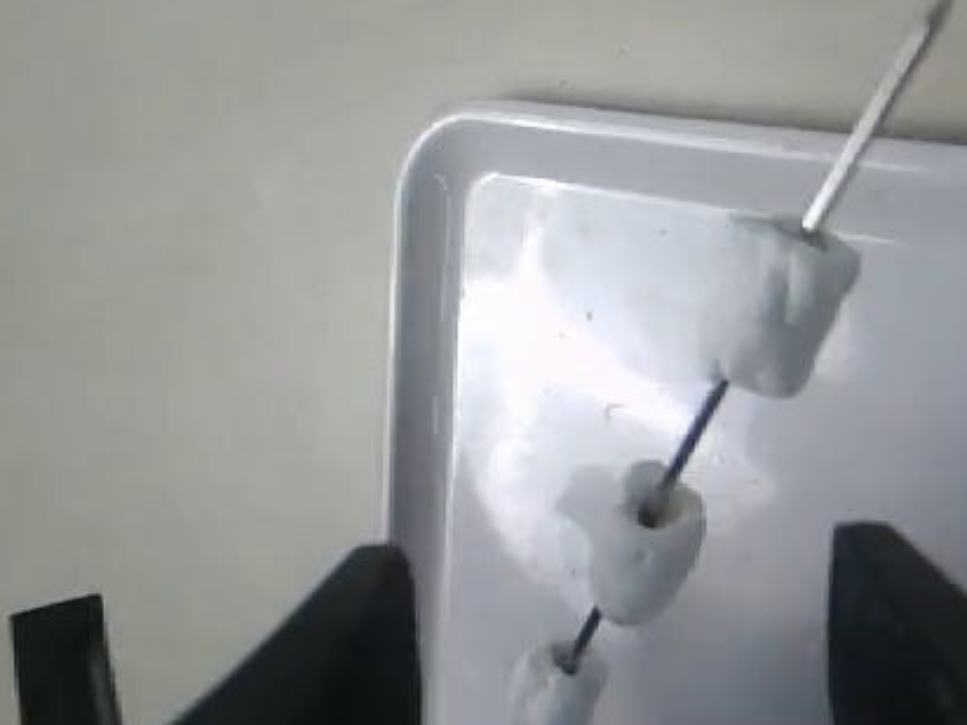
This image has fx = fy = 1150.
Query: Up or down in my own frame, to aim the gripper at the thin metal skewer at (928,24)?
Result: The gripper should go up.
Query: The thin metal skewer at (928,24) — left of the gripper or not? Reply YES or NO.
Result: NO
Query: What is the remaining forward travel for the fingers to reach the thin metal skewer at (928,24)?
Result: Looks like 11.9 centimeters.
